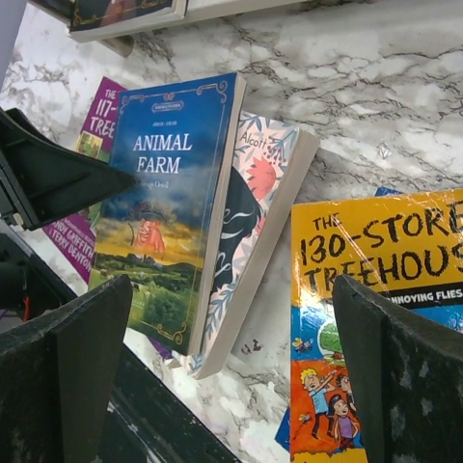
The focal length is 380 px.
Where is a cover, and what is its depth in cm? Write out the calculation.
Location: (266, 140)
Edge pixels: (216, 337), (270, 119)
Apparent size = √((270 − 216)² + (337 − 119)²) = 225 px
True size ≈ 16.0 cm
Distance from the camera = focal length × true size ÷ apparent size = 380 × 16.0 ÷ 225 = 27.0 cm
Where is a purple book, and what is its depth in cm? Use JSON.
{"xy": [71, 233], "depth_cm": 42.4}
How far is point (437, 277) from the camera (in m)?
0.203
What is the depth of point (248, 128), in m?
0.278
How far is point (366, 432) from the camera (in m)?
0.109
